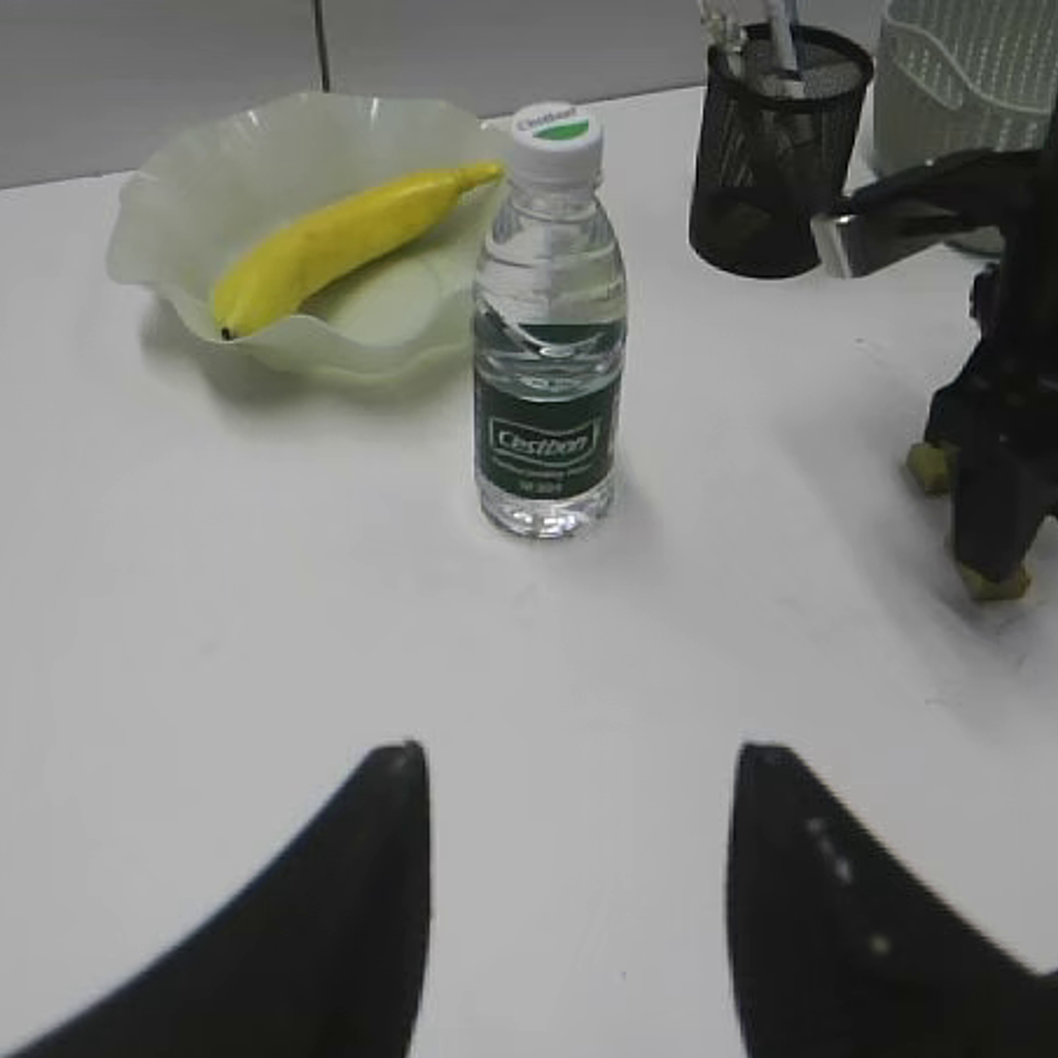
- If I'm looking through this camera, how far away is the bottle? In cm, please. Just the number.
= 39.1
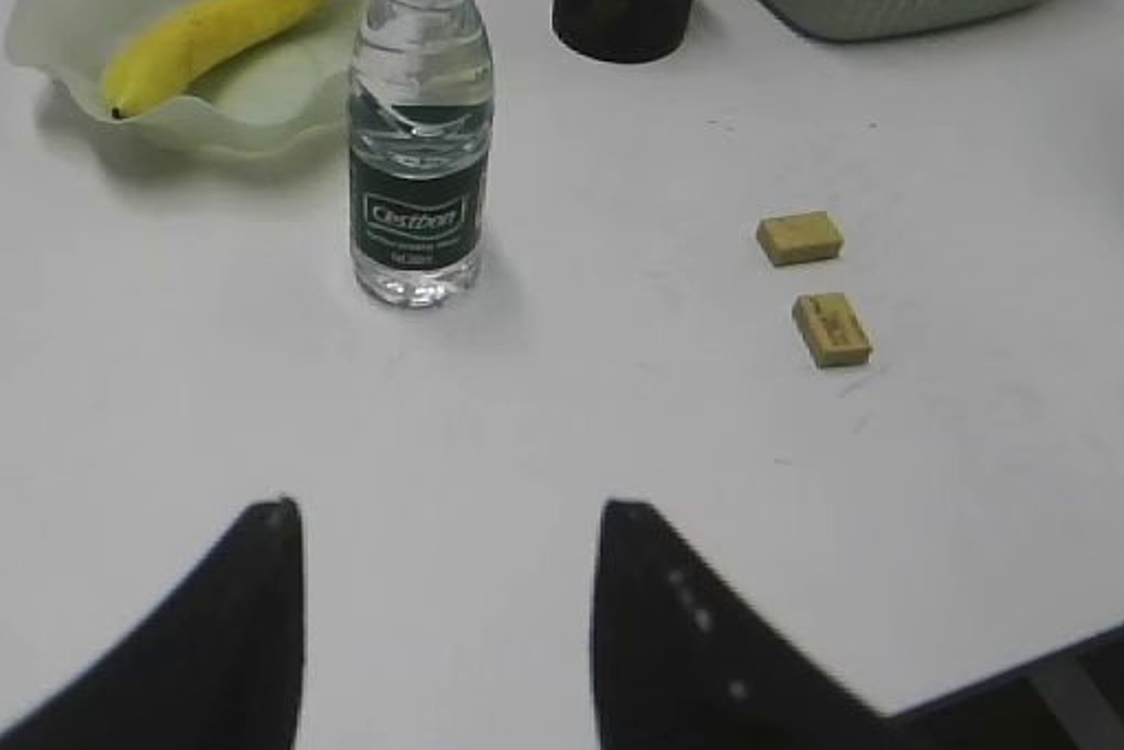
- If I'm looking through this camera, how far away is the bottle? In cm, please. Just the number.
= 39.1
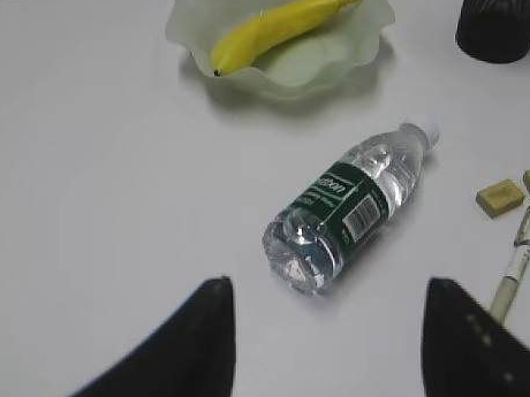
- If I'm looking through this camera, how far away is the bottle? In cm, please. Just the number.
= 37.7
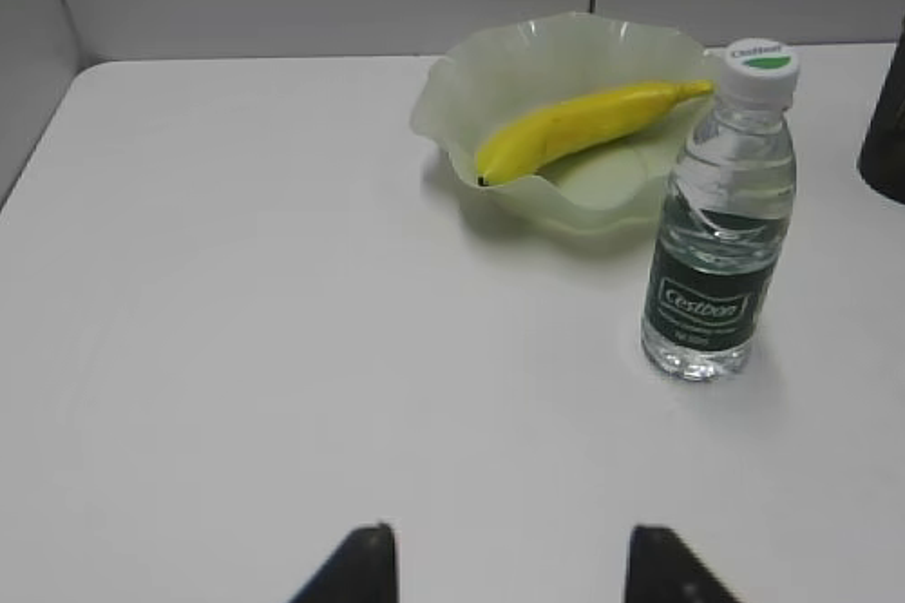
- If I'm looking through this camera, how far away is the bottle? In cm, please. Just the number.
= 38.7
